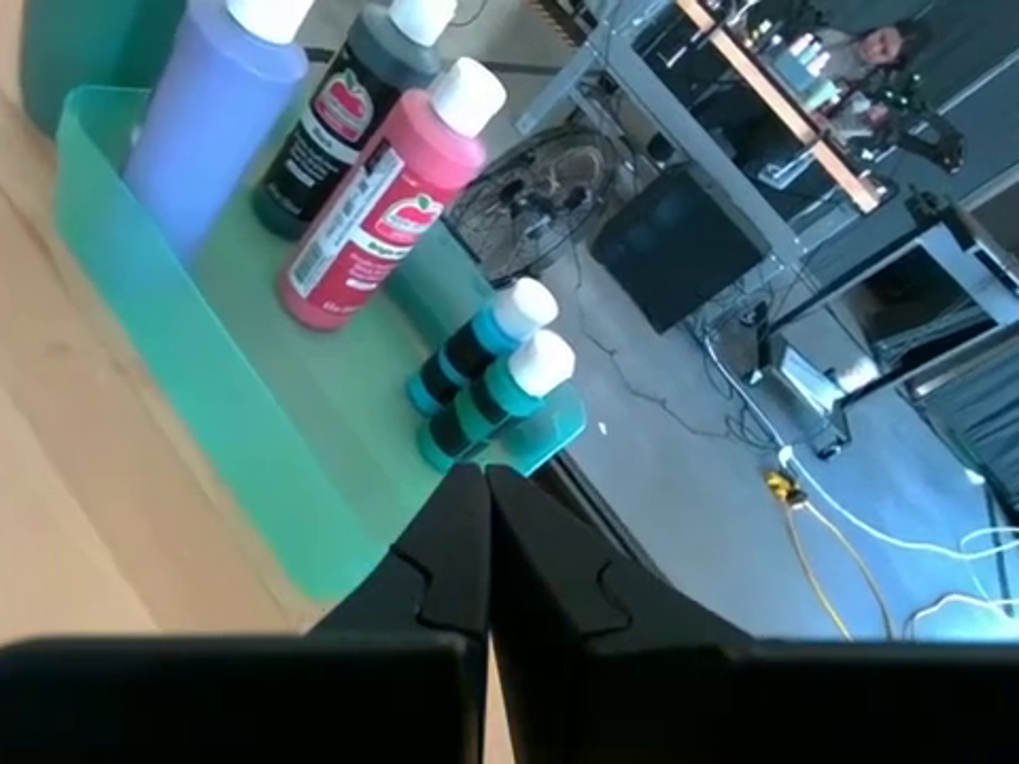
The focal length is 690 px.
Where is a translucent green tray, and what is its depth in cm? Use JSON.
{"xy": [311, 489], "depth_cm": 26.9}
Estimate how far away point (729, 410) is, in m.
2.727
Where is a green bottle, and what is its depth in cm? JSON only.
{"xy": [94, 41], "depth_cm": 31.3}
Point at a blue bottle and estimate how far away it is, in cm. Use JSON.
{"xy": [236, 71], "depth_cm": 25.4}
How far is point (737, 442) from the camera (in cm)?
261.2
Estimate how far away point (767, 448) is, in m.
2.741
